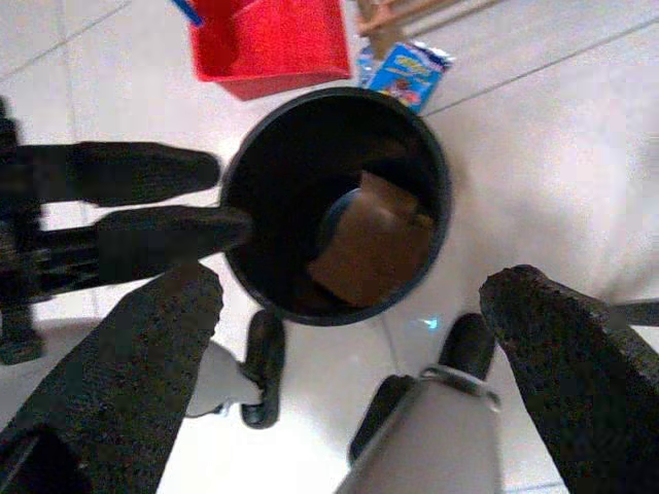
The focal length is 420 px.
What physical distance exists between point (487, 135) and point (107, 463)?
66.2 centimetres

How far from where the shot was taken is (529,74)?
2.041 ft

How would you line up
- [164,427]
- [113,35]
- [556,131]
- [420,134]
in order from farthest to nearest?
[113,35]
[556,131]
[420,134]
[164,427]

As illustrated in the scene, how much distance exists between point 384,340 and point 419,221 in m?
0.19

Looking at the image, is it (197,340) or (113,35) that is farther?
(113,35)

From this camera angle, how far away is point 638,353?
0.215 ft

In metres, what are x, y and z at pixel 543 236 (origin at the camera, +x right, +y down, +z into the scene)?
(0.307, -0.010, 0.593)

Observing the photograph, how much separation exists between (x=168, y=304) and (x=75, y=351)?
0.02 meters

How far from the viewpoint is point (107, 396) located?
0.06m

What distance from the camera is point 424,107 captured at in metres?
0.67

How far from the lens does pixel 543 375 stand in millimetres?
83

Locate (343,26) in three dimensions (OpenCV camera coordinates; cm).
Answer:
(2.8, -38.0, 73.0)

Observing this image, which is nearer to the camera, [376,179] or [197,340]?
[197,340]

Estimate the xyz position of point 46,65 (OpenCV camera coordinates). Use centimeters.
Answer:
(-65.5, -41.5, 97.3)

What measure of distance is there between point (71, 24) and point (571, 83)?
1.05 metres

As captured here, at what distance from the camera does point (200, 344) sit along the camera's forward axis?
9.5 centimetres

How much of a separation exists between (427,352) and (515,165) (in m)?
0.31

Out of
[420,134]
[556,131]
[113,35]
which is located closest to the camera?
[420,134]

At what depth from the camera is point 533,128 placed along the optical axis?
0.61m

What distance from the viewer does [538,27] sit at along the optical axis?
2.051ft

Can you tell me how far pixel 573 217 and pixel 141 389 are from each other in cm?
64.1

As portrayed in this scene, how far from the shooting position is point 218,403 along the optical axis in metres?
0.53

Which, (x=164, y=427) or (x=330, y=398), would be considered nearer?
(x=164, y=427)
